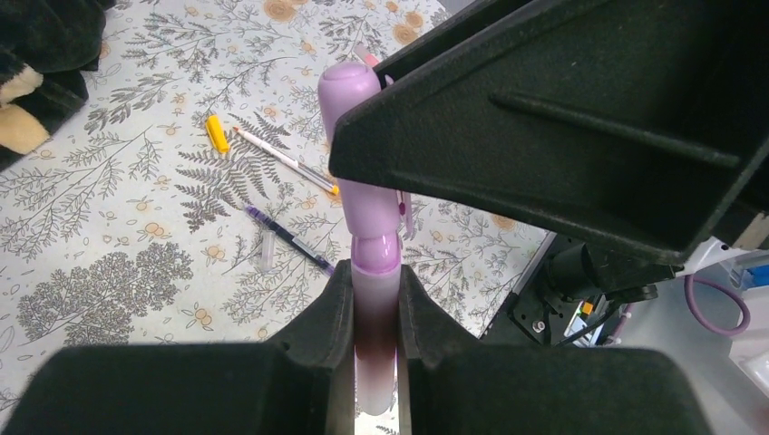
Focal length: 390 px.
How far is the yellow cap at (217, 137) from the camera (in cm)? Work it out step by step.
Actual size ≈ 4.2 cm
Endpoints: (209, 117), (224, 152)
Apparent size = √((224 − 209)² + (152 − 117)²) = 38 px
Distance from the camera = focal length × actual size / apparent size = 390 × 4.2 / 38 = 43.1 cm
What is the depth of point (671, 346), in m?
0.535
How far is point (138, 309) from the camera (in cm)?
34.2
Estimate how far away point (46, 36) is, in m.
0.318
